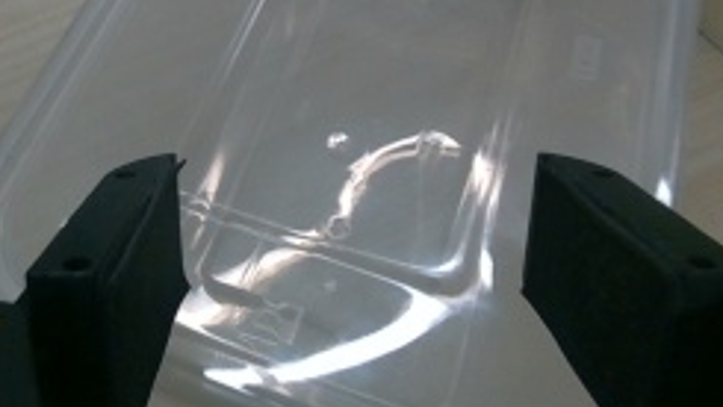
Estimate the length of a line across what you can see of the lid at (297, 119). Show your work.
Physical size ≈ 19.6 cm
Edge pixels: (36, 84), (674, 170)
Size in pixels = sqrt((674 - 36)^2 + (170 - 84)^2) = 644 px
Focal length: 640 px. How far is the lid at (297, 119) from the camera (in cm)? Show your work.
Distance = focal length * physical size / size in pixels = 640 * 19.6 / 644 = 19.5 cm
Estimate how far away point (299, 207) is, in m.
0.183
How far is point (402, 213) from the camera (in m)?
0.183
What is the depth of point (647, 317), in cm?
7.3
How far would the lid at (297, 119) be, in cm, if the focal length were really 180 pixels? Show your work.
Distance = focal length * physical size / size in pixels = 180 * 19.6 / 644 = 5.5 cm
